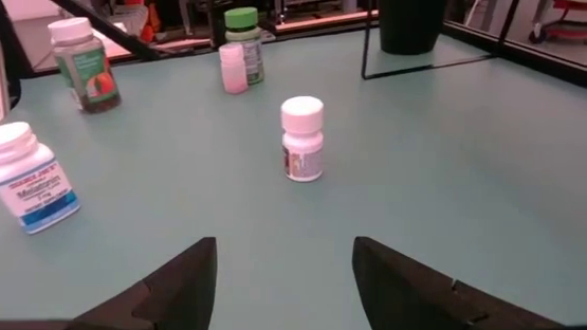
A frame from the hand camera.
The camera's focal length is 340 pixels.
> How wide is the white cap near (x=303, y=108), for grasping purposes? Report lengths in meters.
0.032 metres.
> Which of the small white bottle near (x=232, y=52) and the white vial near (x=22, y=171) is the camera farther from?
The small white bottle.
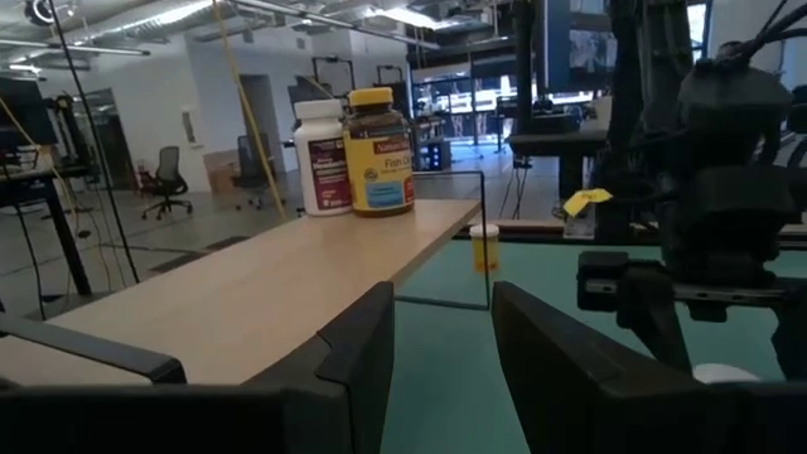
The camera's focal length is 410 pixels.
> How wide is the small bottle near (x=376, y=126), for grasping purposes? Report lengths in meters.
0.069 metres.
